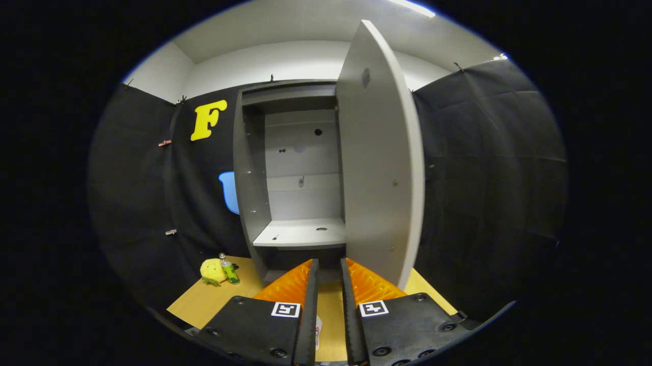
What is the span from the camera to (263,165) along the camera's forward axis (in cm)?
67.1

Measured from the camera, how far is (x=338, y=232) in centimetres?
58.5

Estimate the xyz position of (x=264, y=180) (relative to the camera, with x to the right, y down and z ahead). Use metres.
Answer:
(-0.286, -0.045, 0.680)

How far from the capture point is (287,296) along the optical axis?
0.081 metres

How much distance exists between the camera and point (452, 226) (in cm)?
80.3

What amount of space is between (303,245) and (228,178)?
63.9cm

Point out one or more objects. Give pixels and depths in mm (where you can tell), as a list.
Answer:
- shoe cabinet (295, 168): 746 mm
- table (204, 302)
- small bottle (229, 270): 549 mm

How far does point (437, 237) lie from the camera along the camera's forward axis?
904mm

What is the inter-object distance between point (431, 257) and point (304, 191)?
99.7 centimetres

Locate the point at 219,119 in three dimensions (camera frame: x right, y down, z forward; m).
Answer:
(-0.685, -0.496, 0.774)

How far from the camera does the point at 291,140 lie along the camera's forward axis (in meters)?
0.726

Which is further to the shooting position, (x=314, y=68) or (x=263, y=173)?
(x=314, y=68)

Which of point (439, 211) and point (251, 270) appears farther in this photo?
point (439, 211)

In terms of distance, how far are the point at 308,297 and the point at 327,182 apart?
0.695 metres

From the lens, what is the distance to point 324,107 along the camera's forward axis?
0.662 metres

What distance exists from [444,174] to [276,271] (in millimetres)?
1083

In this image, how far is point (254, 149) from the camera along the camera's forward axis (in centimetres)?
57.9

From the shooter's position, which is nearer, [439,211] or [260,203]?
[260,203]
